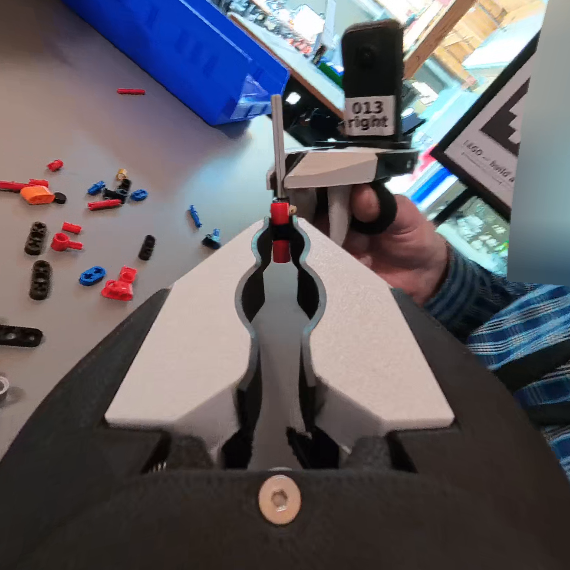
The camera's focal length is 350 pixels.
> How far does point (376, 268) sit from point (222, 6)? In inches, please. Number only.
164.0
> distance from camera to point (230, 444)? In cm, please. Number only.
18.8
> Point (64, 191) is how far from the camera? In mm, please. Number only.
229
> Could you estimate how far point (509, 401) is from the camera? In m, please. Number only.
0.069
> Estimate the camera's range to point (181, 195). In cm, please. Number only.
31.4
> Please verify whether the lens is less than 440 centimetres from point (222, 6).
Yes.
